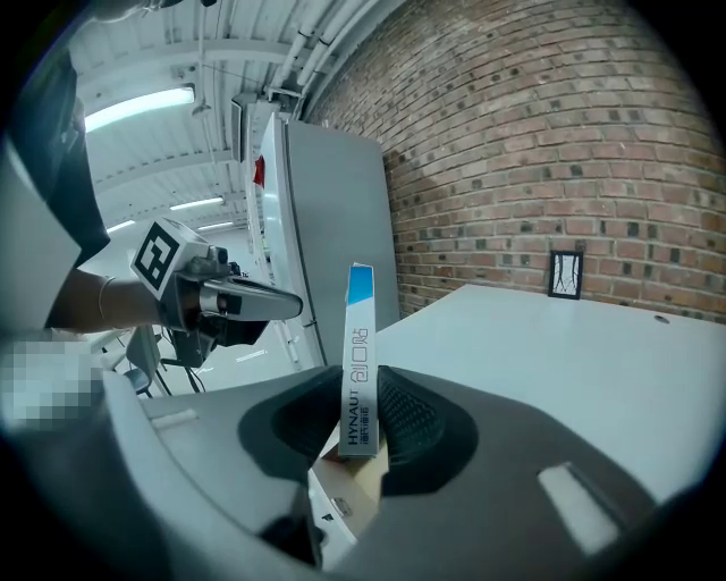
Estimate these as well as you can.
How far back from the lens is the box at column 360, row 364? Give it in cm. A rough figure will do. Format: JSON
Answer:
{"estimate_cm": 10}
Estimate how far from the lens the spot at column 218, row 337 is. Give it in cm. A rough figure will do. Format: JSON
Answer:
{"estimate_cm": 16}
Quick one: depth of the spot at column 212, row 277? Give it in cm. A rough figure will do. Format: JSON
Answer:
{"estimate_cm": 15}
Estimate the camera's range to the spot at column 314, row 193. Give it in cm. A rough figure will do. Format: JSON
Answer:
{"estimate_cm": 61}
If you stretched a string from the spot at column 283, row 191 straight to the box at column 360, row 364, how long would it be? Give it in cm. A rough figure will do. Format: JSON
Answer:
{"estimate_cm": 65}
